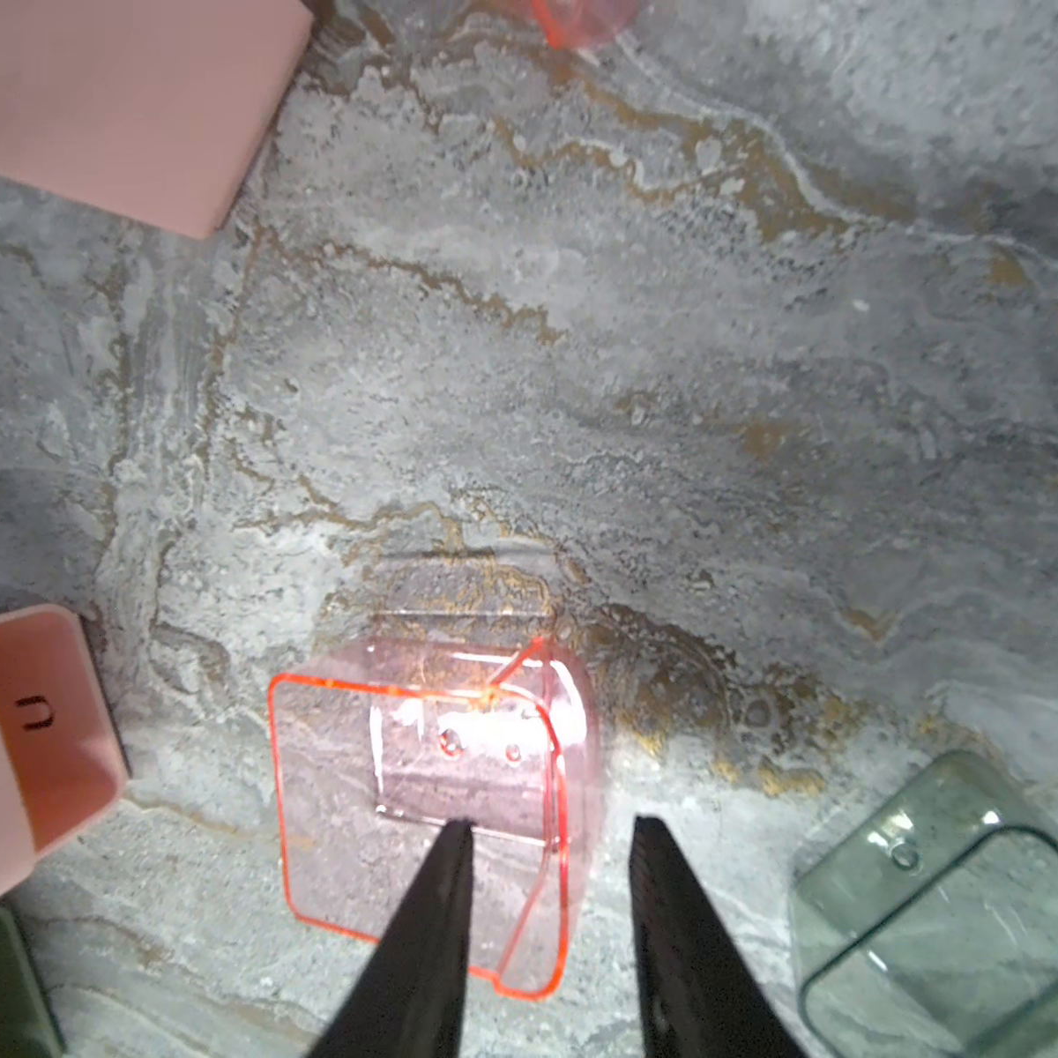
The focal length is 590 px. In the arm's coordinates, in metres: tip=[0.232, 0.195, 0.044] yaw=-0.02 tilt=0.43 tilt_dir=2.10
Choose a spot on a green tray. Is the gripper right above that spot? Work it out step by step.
Green tray: pixel (973, 914)
Spot straight below the gripper: (602, 744)
Gap right in the image ≈ 0.076 m
Gap up in the image ≈ -0.025 m
Image right, in the arm's axes = (cos(yaw), sin(yaw)) = (cos(-0.02), sin(-0.02)) = (1.000, -0.020)
Image up, in the arm's axes = (-sin(yaw), cos(yaw)) = (0.020, 1.000)
Move = gap right × image right + gap up × image up = 0.076 × (1.000, -0.020) + (-0.025) × (0.020, 1.000) = (0.075, -0.027) m
New position = tip + move = (0.232, 0.195) + (0.075, -0.027) = (0.307, 0.168) m
Distance to move = √(0.075² + (-0.027)²) = 0.080 m
Lined up (within 0.02 m)? 0.080 ≥ 0.02, so no
